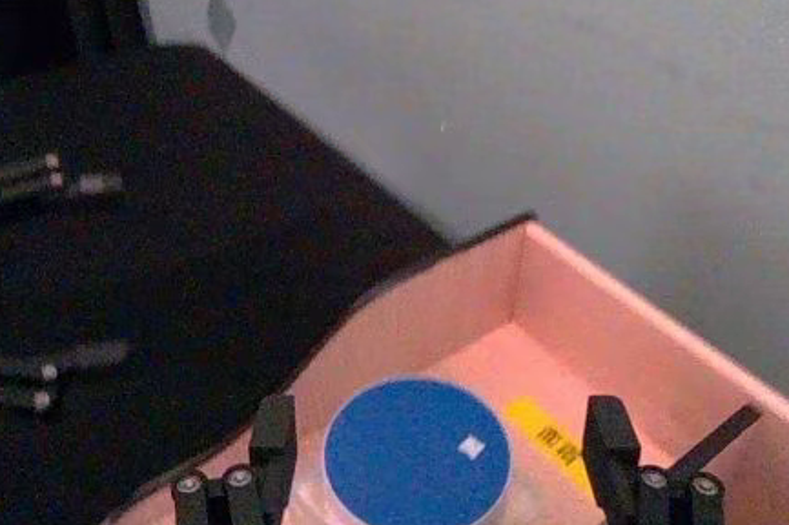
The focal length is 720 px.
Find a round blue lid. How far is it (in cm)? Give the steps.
Location: (414, 458)
Endpoints: (325, 458), (511, 458)
Span in pixels = 511 − 325 = 186 px
Actual span ≈ 5.2 cm
Distance from the camera = focal length × actual span ÷ span in pixels = 720 × 5.2 ÷ 186 = 20.1 cm
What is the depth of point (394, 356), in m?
0.279
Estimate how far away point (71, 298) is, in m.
0.447
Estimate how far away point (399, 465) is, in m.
0.200
